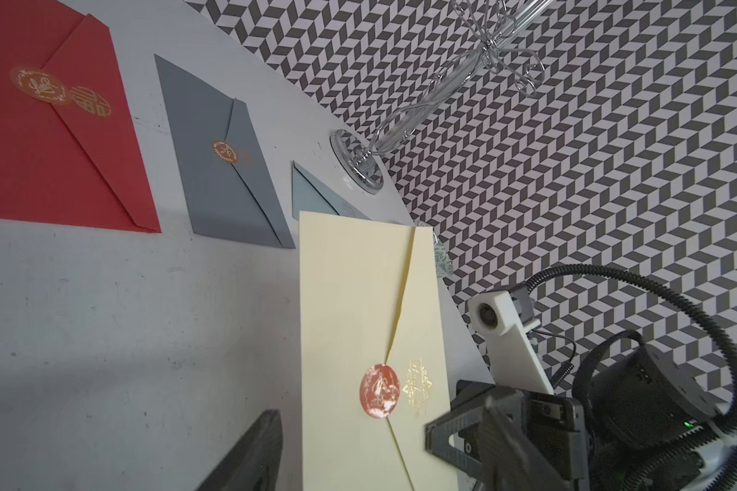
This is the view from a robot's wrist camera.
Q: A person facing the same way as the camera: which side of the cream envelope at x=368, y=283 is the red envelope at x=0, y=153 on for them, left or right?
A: left
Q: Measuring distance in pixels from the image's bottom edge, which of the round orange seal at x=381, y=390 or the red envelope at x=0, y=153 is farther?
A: the red envelope
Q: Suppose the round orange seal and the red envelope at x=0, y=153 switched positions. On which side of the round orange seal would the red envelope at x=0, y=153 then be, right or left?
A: right
